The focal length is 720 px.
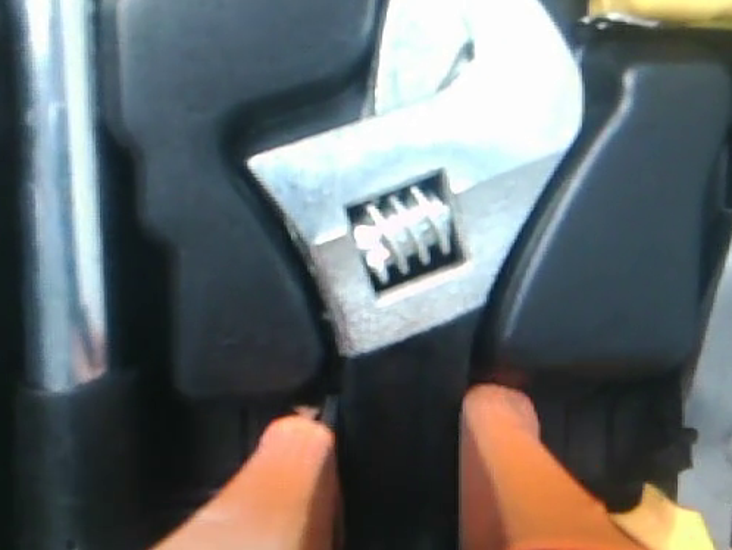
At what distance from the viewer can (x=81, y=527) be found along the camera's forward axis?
0.102 meters

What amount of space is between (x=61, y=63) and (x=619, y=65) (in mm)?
74

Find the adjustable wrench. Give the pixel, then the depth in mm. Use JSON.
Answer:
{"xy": [422, 241], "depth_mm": 101}

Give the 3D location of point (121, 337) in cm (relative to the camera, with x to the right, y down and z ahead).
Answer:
(-3.3, 0.8, 10.1)

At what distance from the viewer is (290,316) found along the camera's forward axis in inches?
3.95

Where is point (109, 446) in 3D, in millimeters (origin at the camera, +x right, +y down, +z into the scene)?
(-34, 23, 102)

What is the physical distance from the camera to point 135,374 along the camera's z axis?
10.3 centimetres

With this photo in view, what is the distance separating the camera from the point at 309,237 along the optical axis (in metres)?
0.098

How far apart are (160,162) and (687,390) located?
8.5cm

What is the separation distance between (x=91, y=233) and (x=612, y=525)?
7.3cm

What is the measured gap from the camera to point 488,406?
10.8 cm

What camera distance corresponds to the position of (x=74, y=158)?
0.094m

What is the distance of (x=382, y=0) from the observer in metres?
0.093

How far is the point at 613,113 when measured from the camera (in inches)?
3.94
